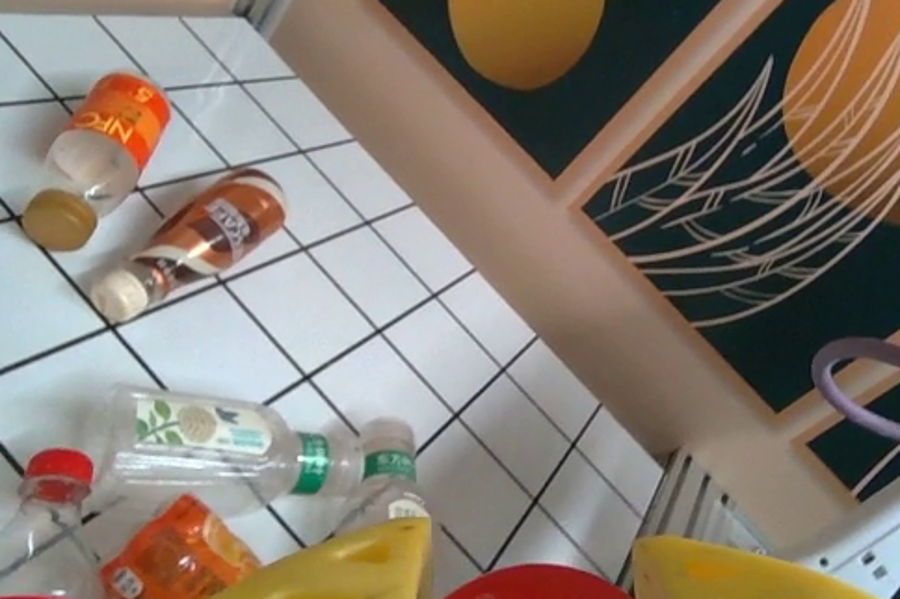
> I want the one farther from the camera, the white cap near (119, 292) or the red cap near (49, 464).
The white cap
> What distance separates the white cap near (119, 292) from the red cap near (49, 464)? Answer in millimeters.
138 mm
> Confirm or deny: the white cap near (119, 292) is wider than 15 mm. Yes or no?
Yes
